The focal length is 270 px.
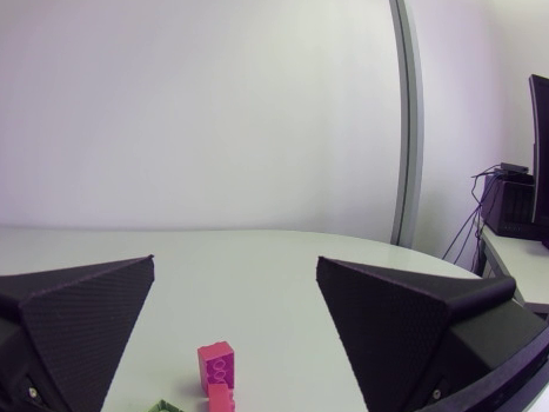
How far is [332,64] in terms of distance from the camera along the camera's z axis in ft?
2.549

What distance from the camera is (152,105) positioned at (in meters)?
0.672

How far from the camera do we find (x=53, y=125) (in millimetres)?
594

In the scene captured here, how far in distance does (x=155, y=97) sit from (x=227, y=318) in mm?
626

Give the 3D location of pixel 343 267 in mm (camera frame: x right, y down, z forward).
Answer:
(25, 22, 93)

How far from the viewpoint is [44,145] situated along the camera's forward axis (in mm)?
597

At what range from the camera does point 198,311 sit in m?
0.383

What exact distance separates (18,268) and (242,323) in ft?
1.702

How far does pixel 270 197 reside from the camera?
32.46 inches

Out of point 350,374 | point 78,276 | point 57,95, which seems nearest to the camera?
point 78,276

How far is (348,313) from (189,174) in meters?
0.724

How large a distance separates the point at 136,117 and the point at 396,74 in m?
0.910

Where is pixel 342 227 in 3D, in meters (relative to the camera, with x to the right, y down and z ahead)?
(0.239, 0.076, 0.915)

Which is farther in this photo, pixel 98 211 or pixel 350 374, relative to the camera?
pixel 98 211

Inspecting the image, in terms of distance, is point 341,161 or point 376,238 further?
point 376,238

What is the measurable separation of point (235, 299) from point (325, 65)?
0.735m

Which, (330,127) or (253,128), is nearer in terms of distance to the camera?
(253,128)

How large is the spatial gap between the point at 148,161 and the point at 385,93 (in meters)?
0.827

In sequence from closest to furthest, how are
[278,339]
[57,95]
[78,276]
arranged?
[78,276], [278,339], [57,95]

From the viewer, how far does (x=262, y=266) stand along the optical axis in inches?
22.16

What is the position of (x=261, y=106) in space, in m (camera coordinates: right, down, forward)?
(-0.034, -0.293, 0.754)

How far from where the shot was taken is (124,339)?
0.075m

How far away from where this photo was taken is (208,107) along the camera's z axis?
28.19 inches
